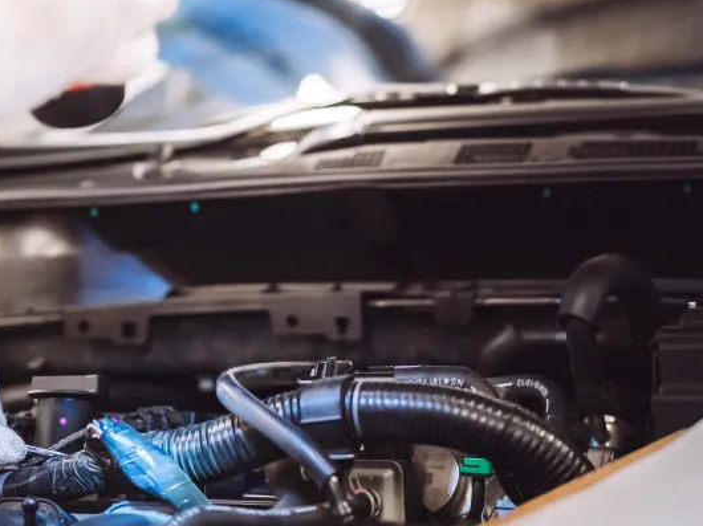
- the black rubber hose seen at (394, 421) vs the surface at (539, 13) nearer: black rubber hose seen at (394, 421)
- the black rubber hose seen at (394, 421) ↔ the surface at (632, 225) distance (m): 0.44
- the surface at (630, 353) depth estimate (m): 1.45
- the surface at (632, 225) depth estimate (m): 1.57
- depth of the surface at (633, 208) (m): 1.55
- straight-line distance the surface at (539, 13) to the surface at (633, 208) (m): 0.24
